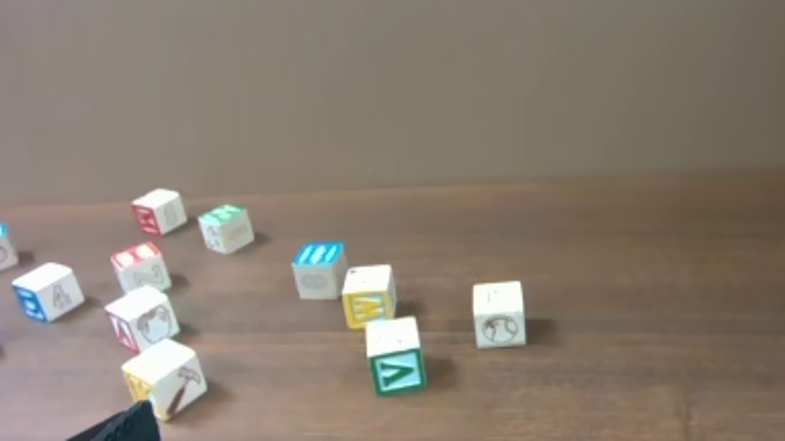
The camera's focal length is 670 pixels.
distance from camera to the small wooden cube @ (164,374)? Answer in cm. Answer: approx. 37 cm
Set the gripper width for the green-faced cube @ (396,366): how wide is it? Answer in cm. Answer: approx. 3 cm
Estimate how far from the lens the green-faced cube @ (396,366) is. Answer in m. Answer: approx. 0.37 m
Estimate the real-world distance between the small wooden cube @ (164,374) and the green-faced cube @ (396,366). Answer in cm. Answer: approx. 13 cm
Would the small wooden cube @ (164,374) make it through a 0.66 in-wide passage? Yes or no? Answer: no
